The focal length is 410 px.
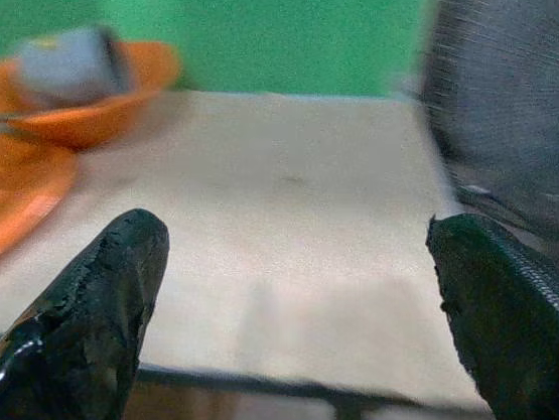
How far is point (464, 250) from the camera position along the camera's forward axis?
0.083m

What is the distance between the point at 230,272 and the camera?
0.837 ft

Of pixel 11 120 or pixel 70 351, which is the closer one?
pixel 70 351

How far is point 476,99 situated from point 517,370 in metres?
0.499

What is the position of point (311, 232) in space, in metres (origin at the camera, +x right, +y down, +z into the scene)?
(0.022, 0.015, 0.284)

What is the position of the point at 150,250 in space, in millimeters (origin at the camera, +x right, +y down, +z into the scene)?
(-28, 9, 87)

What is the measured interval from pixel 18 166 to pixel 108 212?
4.21 inches

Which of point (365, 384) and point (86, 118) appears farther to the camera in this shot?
point (86, 118)

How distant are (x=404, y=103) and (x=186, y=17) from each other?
0.249 meters

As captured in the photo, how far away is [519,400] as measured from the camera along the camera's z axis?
6.9cm

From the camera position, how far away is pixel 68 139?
35.2 centimetres

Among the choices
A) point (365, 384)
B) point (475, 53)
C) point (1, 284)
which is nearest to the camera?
point (365, 384)

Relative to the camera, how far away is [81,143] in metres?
0.367

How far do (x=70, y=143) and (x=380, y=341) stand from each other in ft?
1.012

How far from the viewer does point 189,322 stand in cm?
22.6

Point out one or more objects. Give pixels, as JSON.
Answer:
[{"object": "bowl", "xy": [101, 124]}]

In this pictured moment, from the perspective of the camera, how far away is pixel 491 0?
17.40 inches

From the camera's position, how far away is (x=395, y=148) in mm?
374
